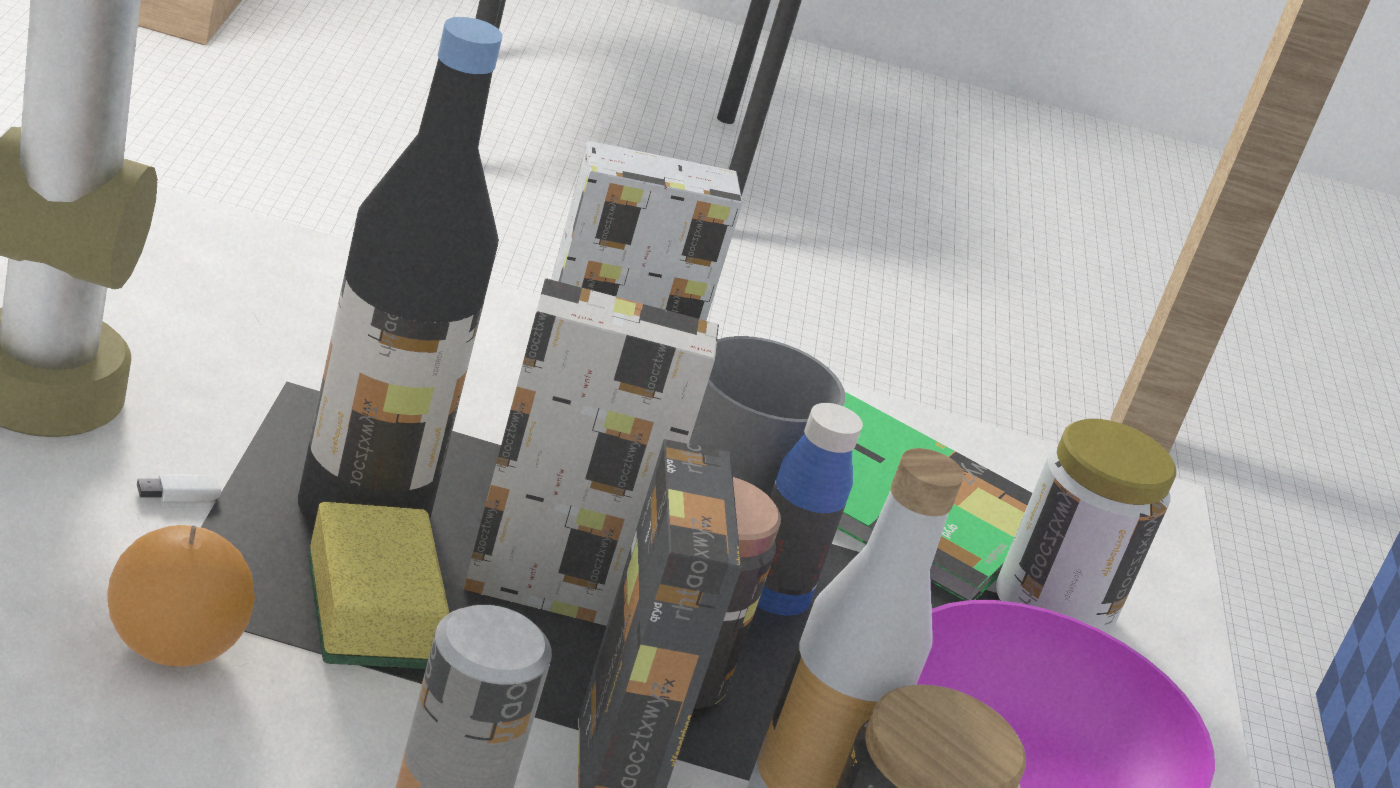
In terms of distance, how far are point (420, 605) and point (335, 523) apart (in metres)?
0.08

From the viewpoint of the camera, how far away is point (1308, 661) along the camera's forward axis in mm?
2632

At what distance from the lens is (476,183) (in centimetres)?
118.1

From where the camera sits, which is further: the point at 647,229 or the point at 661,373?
the point at 647,229

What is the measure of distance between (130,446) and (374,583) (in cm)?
20.2

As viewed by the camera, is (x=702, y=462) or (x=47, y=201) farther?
(x=47, y=201)

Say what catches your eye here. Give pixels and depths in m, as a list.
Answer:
- bottle (810, 506): 1.279 m

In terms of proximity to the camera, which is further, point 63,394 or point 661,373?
point 63,394

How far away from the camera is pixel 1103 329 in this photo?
126.74 inches

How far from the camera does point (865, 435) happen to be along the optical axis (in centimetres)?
148.8

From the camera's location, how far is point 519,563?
1247 mm

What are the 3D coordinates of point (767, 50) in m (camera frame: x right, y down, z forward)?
(0.089, -0.454, 3.010)

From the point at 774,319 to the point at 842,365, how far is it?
0.12 metres

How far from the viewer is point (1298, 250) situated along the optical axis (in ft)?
11.95

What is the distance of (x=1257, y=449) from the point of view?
3.04 metres

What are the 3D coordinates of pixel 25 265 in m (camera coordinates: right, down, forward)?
(-0.368, -0.070, 1.241)

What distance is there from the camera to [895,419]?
4.974 ft

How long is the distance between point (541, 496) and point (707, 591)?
0.697ft
